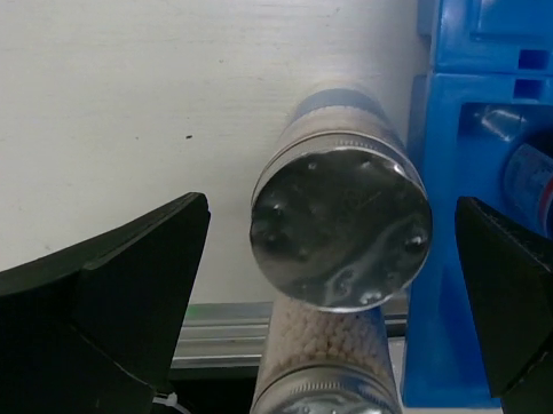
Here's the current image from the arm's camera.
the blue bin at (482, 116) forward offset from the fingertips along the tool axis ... 4.5 inches
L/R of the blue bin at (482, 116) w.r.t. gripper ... Right
